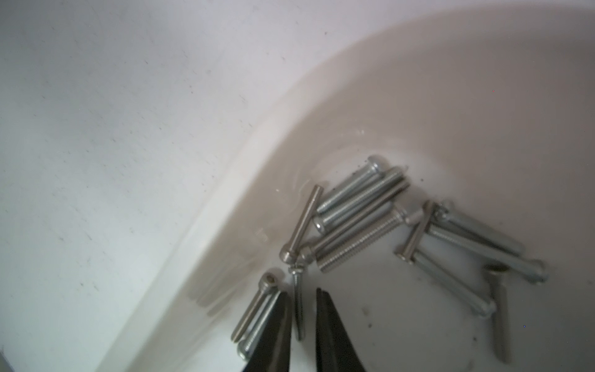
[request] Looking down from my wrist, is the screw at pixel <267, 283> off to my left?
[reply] Yes
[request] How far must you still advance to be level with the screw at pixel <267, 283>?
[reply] 6mm
